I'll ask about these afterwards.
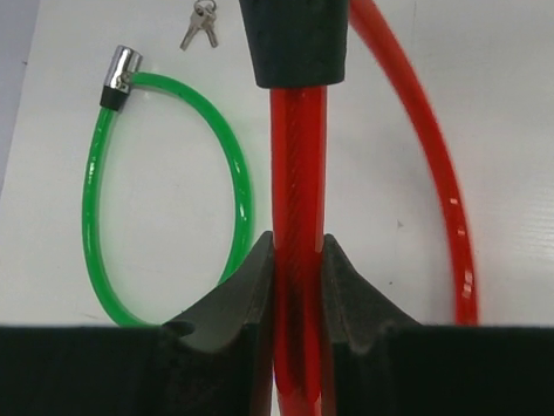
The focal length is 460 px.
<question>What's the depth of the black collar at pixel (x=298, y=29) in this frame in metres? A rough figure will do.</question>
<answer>Roughly 0.08 meters</answer>
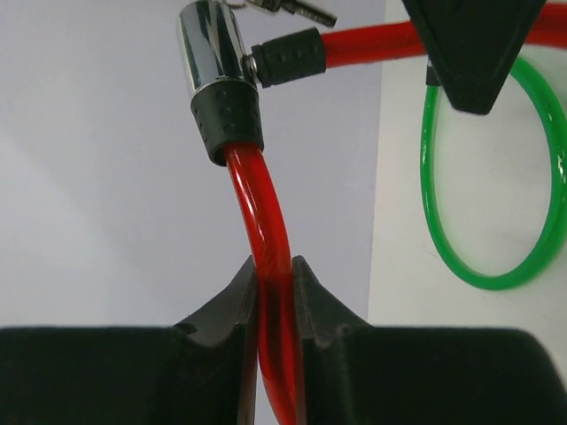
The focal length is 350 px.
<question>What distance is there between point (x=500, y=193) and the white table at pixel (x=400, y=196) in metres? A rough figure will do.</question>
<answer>Roughly 0.19 meters</answer>
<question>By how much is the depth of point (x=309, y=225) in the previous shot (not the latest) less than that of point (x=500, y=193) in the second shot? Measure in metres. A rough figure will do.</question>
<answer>0.18 meters</answer>
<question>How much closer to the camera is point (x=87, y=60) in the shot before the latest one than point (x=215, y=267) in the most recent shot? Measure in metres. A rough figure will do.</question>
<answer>0.09 meters</answer>
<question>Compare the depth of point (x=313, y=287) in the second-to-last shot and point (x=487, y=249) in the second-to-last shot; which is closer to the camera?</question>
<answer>Point (x=313, y=287) in the second-to-last shot</answer>
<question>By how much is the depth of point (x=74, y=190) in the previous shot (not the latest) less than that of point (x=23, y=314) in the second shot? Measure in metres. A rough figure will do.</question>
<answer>0.08 meters</answer>
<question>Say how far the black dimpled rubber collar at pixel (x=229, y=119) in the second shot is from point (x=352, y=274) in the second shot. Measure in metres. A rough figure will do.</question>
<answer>Roughly 0.51 meters</answer>
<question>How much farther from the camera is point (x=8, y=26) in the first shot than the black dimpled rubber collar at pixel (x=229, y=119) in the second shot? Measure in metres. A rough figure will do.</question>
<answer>0.41 meters</answer>
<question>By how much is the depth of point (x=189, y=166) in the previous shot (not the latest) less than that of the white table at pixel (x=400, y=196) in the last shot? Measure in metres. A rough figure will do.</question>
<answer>0.10 meters</answer>
